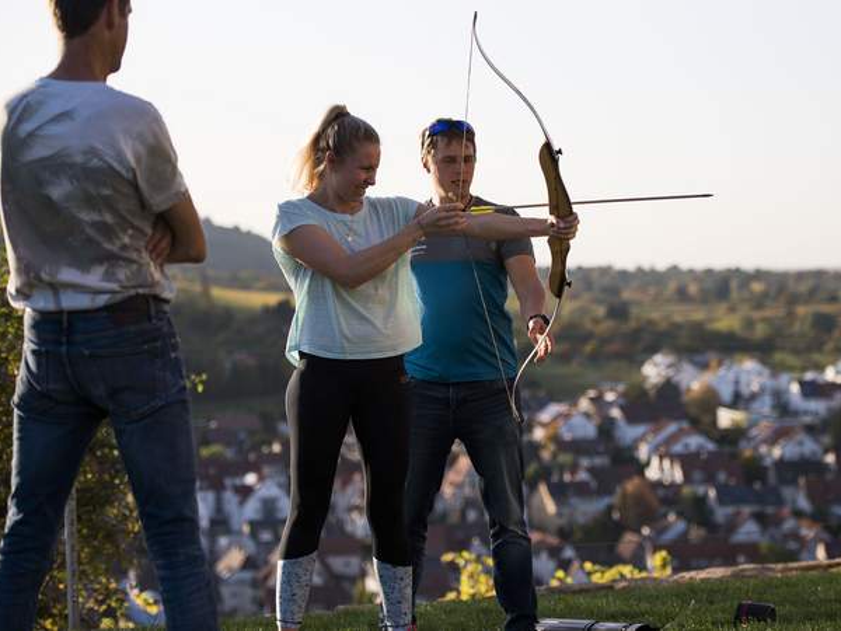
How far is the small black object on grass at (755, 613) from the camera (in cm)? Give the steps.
Edge pixels: (733, 615), (777, 612)
Actual size ≈ 16.8 cm
Size in pixels = √((777 - 733)² + (615 - 612)²) = 44 px
Focal length ≈ 1490 px
Distance from the camera = focal length · actual size / size in pixels = 1490 · 16.8 / 44 = 568.9 cm
